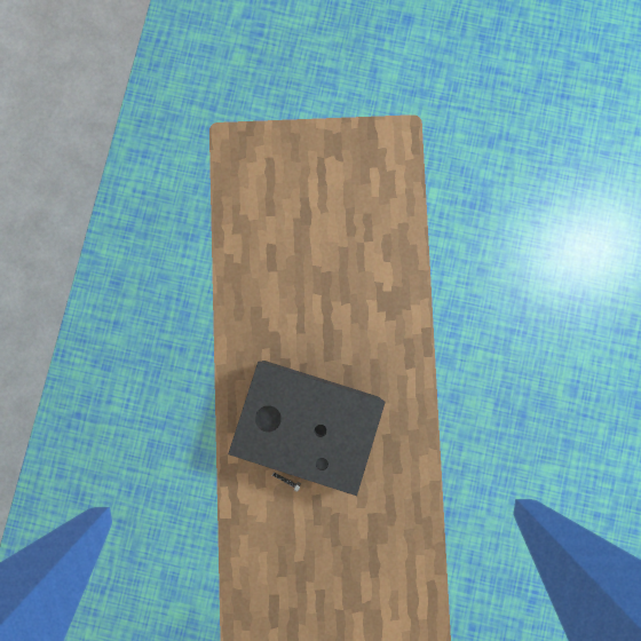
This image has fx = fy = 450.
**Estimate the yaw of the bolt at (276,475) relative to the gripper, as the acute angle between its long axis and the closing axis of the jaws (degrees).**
28

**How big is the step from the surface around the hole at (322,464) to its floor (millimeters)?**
4

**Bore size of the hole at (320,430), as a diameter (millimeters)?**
11

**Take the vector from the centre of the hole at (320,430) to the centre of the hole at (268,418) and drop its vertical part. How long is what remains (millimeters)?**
46

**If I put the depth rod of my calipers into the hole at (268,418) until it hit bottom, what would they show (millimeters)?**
10

